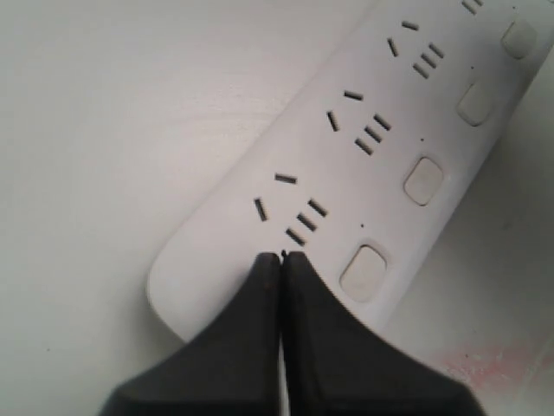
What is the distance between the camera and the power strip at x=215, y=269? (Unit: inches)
5.1 in

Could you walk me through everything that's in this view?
A long white power strip lies diagonally across a plain, pale surface, with a row of socket slots and a rounded square button beside each set. The dark tips of a gripper reach in from the bottom edge, close to the near end of the strip. There is a faint reddish smudge on the surface toward the lower right.

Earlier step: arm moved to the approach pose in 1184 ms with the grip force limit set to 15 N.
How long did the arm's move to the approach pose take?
It took 1184 ms.

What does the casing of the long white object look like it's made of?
It looks like smooth white plastic.

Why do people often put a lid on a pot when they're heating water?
A lid keeps heat and steam in, so the water boils sooner.

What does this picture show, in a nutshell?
It shows a dark gripper close to a white power strip with several sockets and buttons on a pale surface.

